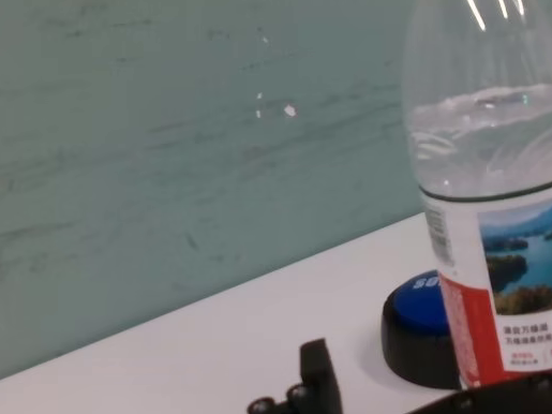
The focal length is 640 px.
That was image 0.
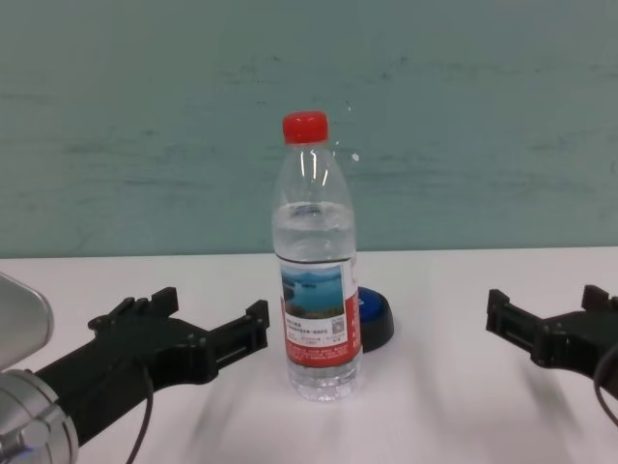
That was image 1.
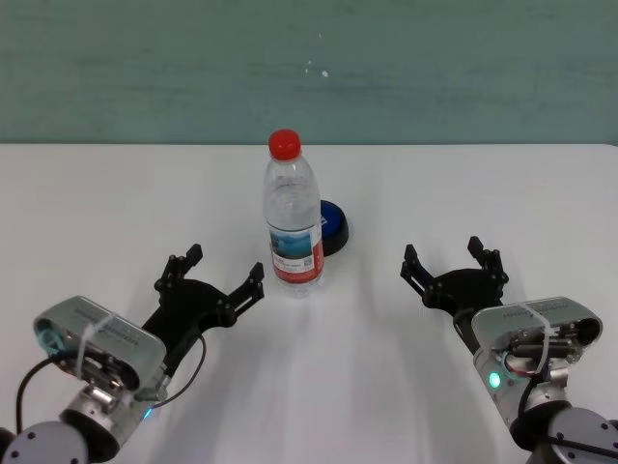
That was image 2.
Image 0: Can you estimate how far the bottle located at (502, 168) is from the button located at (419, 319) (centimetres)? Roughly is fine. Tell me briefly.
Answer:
Around 14 centimetres.
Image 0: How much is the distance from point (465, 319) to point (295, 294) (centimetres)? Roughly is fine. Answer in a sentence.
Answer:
They're about 25 centimetres apart.
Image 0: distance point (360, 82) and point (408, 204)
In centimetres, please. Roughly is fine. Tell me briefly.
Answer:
Around 12 centimetres.
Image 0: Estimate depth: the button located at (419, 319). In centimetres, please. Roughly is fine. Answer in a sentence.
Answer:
Its depth is about 34 centimetres.
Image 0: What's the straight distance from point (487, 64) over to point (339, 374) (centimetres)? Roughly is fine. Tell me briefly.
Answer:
Around 21 centimetres, point to point.
